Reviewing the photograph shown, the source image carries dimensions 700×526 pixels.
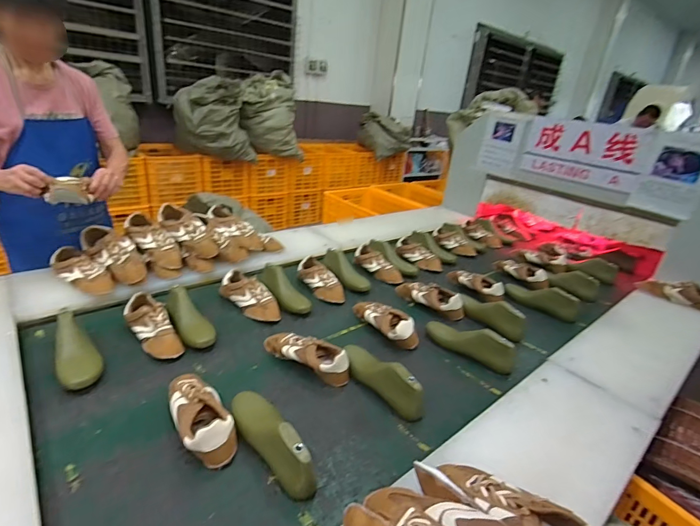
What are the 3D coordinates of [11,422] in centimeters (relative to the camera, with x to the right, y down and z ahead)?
(-58.2, 27.4, 65.5)

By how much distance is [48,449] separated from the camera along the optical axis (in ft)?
2.151

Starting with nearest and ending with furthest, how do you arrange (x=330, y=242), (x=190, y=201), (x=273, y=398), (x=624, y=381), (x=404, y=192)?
(x=273, y=398) < (x=624, y=381) < (x=330, y=242) < (x=190, y=201) < (x=404, y=192)

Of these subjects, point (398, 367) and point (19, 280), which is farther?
point (19, 280)

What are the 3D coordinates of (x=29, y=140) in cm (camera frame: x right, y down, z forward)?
(-96.0, -36.6, 114.1)

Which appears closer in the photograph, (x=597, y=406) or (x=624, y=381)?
(x=597, y=406)

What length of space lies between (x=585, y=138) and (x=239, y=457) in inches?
71.62

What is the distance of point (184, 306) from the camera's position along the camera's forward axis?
0.997 metres

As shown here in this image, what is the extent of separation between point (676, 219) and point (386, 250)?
1.206m

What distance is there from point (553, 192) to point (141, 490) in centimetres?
200.9

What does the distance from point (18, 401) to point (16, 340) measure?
0.720ft

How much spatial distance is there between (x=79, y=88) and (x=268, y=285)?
0.893 metres

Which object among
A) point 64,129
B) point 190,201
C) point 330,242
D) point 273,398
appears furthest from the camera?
point 190,201

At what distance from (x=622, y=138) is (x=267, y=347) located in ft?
5.403

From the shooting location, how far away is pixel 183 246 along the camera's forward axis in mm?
1205

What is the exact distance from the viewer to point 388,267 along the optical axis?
54.78 inches

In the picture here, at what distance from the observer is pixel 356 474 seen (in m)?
0.683

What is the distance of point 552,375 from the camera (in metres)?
0.904

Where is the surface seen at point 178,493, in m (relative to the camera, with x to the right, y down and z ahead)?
(-0.274, 0.368, 0.608)

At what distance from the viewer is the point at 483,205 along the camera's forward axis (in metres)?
2.147

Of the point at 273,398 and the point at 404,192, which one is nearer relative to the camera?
the point at 273,398

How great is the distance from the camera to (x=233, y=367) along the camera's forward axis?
0.889 meters

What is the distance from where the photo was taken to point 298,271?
1.303 metres
